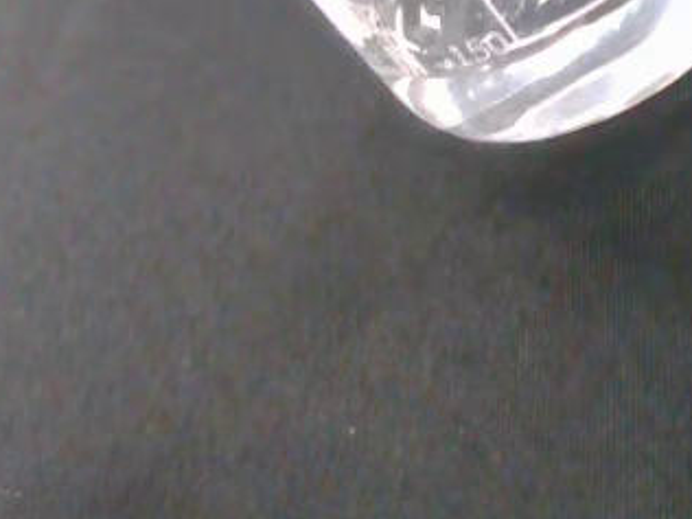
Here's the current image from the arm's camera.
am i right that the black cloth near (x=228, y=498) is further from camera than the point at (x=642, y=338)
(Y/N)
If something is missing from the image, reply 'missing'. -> Y
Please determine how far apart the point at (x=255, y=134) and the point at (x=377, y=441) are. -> About 7.9 cm apart.
